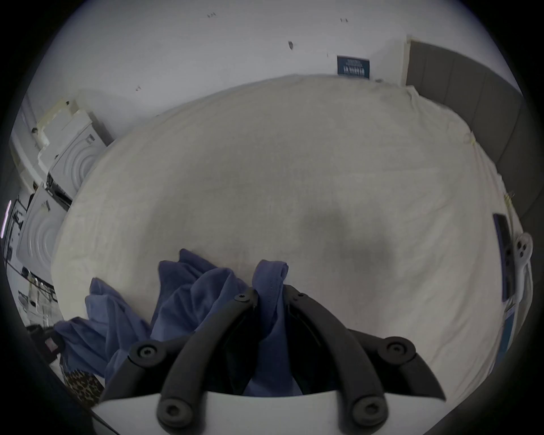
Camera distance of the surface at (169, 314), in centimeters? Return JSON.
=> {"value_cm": 11.8}
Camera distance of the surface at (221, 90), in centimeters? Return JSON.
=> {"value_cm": 68.6}
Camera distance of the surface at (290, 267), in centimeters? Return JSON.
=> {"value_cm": 14.5}
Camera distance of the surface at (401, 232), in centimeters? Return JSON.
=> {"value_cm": 13.7}
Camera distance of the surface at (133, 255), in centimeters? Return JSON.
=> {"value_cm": 17.9}
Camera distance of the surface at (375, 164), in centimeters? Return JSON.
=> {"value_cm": 18.6}
